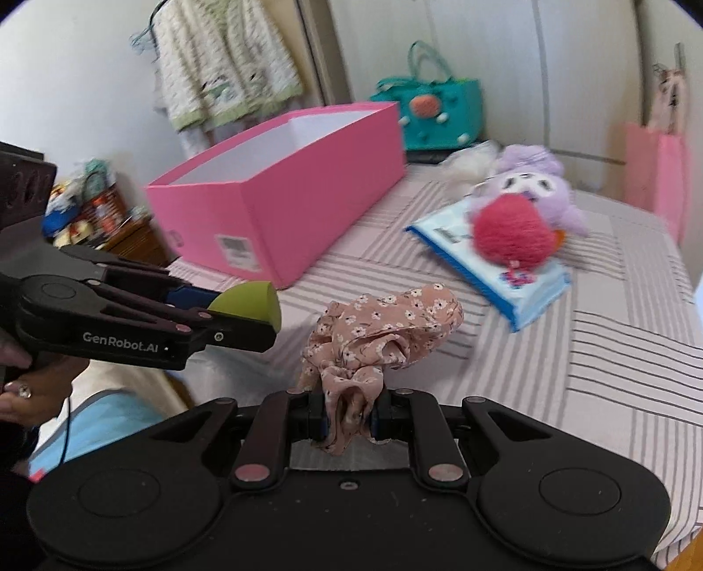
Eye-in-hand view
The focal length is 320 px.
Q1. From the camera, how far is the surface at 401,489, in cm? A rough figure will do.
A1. ~5 centimetres

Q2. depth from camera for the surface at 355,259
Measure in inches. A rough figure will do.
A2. ~12 inches

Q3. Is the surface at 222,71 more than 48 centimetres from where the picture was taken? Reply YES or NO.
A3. YES

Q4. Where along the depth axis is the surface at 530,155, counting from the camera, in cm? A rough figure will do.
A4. ~24 centimetres

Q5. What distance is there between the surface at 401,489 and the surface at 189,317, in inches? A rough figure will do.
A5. ~5 inches

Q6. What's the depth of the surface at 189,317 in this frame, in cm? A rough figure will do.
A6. ~14 centimetres

